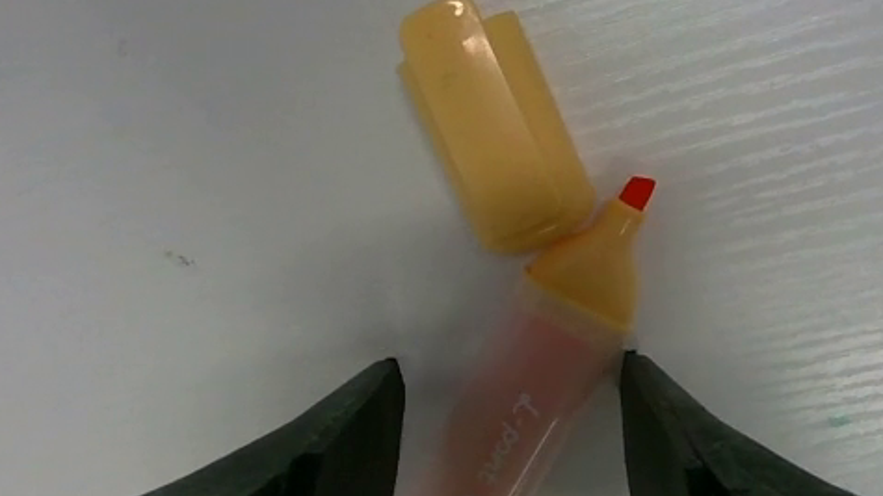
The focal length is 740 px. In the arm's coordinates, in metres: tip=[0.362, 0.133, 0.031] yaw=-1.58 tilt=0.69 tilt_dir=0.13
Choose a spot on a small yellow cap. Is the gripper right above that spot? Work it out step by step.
Small yellow cap: at (469, 71)
Going straight down, the gripper lands at: (511, 375)
Gap right in the picture: about -0.004 m
Gap up in the picture: about 0.058 m
Picture right, in the arm's axes = (cos(yaw), sin(yaw)) = (cos(-1.58), sin(-1.58)) = (-0.009, -1.000)
Picture up, in the arm's axes = (-sin(yaw), cos(yaw)) = (1.000, -0.009)
Move = gap right * picture right + gap up * picture up = -0.004 * (-0.009, -1.000) + 0.058 * (1.000, -0.009) = (0.058, 0.003) m
Goal = tip + move = (0.362, 0.133) + (0.058, 0.003) = (0.420, 0.136) m
Length of the move = sqrt(0.058^2 + 0.003^2) = 0.058 m
Lined up (within 0.02 m)? 0.058 >= 0.02, so no
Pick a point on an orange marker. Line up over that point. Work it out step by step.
Orange marker: at (560, 344)
Going straight down, the gripper lands at: (511, 375)
Gap right in the picture: about 0.010 m
Gap up in the picture: about 0.008 m
Picture right, in the arm's axes = (cos(yaw), sin(yaw)) = (cos(-1.58), sin(-1.58)) = (-0.009, -1.000)
Picture up, in the arm's axes = (-sin(yaw), cos(yaw)) = (1.000, -0.009)
Move = gap right * picture right + gap up * picture up = 0.010 * (-0.009, -1.000) + 0.008 * (1.000, -0.009) = (0.008, -0.010) m
Goal = tip + move = (0.362, 0.133) + (0.008, -0.010) = (0.370, 0.123) m
Length of the move = sqrt(0.008^2 + (-0.010)^2) = 0.013 m
Lined up before moving (within 0.02 m)? 0.013 < 0.02, so yes
